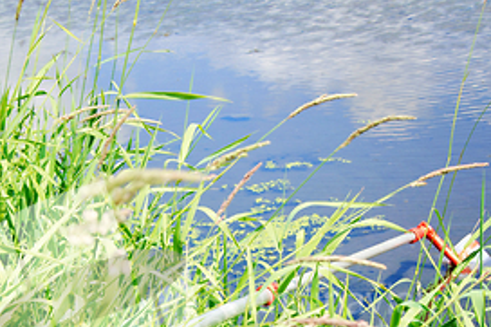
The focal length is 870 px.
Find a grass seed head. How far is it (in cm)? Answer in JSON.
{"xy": [370, 127], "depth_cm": 102.8}
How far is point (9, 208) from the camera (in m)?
1.319
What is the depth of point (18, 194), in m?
1.348
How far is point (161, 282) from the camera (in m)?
1.224
